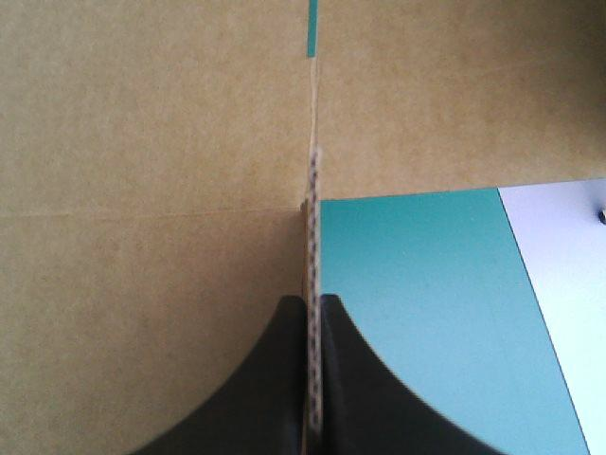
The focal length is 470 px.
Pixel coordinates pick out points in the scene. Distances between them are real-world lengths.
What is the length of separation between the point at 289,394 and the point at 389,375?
19 mm

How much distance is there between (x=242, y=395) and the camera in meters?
0.075

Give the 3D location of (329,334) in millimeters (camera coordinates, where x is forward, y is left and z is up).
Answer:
(96, -6, -26)

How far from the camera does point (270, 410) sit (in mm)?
70

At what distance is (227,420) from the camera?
0.222 ft

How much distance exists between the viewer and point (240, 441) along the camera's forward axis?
0.062 m

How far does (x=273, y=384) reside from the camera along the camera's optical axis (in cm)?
7.9

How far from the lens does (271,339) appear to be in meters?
0.094

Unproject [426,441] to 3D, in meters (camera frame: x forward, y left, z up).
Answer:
(0.062, -0.016, -0.031)

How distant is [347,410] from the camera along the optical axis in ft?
0.230

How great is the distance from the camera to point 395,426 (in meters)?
0.066
